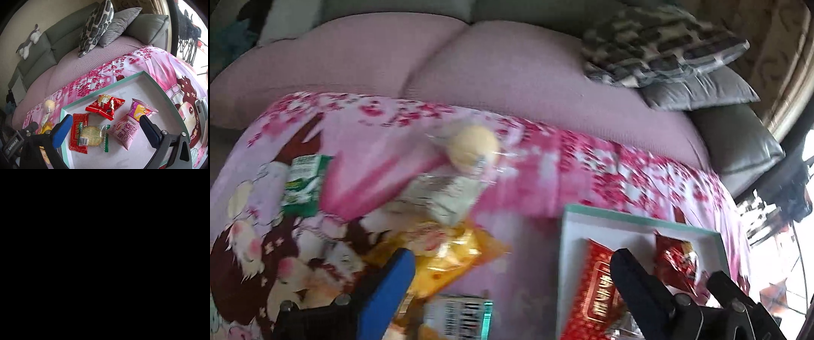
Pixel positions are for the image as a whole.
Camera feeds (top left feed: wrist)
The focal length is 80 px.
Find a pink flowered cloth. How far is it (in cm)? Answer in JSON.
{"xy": [162, 67], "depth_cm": 22.1}
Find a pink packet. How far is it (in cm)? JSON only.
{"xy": [131, 128], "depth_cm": 12.8}
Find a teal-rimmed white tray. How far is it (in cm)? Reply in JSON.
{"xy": [153, 80], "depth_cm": 18.3}
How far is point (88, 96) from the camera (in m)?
0.233
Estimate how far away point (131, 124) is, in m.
0.132
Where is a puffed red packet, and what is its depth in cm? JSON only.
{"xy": [105, 108], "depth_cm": 17.0}
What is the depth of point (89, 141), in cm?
15.0
